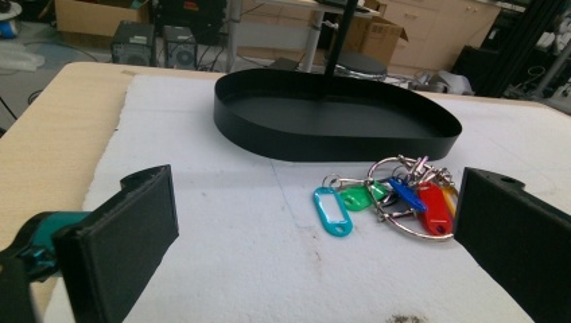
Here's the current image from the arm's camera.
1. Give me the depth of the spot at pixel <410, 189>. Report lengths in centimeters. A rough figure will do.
25 centimeters
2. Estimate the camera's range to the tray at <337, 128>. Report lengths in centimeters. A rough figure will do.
35 centimeters
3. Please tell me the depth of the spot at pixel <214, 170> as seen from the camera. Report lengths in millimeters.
242 millimeters
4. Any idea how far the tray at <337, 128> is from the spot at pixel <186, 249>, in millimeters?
227 millimeters
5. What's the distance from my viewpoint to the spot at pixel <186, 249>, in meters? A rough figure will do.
0.18 meters
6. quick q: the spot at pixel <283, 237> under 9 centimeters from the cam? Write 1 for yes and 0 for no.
0
